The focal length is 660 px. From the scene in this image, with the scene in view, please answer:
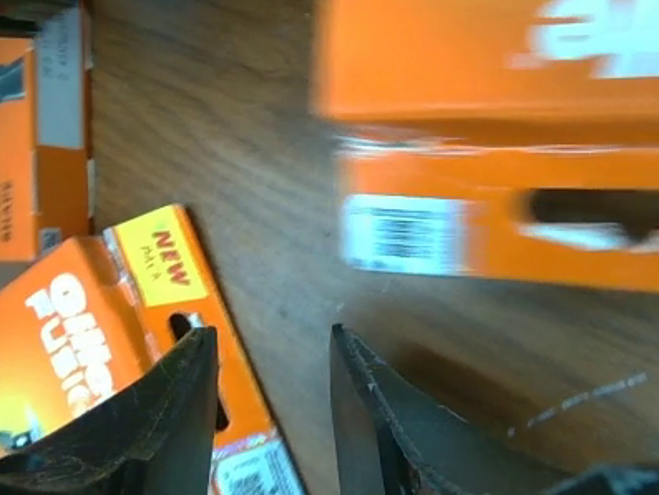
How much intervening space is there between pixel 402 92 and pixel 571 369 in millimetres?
78

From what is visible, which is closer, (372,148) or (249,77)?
(372,148)

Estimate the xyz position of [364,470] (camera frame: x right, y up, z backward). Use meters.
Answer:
(0.005, -0.031, -0.090)

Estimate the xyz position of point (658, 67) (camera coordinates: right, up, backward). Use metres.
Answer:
(0.045, 0.025, -0.093)

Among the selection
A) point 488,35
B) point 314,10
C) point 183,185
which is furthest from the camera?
point 183,185

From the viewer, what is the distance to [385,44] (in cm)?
10.8

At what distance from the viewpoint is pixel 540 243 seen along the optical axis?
10.7cm

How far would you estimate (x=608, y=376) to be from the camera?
0.475ft

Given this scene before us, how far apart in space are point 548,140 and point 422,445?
5.3 cm

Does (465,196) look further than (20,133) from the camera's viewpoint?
No

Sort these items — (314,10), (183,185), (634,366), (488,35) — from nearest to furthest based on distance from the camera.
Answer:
1. (488,35)
2. (634,366)
3. (314,10)
4. (183,185)

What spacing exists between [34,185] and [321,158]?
0.090 meters

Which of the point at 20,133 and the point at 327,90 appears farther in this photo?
the point at 20,133

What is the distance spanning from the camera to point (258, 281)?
18.5 cm

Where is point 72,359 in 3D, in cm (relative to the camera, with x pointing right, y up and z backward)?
(-7.6, -3.3, -18.7)

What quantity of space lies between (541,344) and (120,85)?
14.9cm

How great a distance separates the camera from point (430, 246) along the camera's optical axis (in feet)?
0.374

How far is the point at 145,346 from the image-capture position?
179mm

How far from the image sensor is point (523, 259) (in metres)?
0.108

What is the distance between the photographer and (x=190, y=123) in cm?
19.5

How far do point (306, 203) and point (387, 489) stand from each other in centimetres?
11.3

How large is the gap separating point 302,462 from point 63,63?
0.473ft

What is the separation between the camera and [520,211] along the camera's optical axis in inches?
4.27
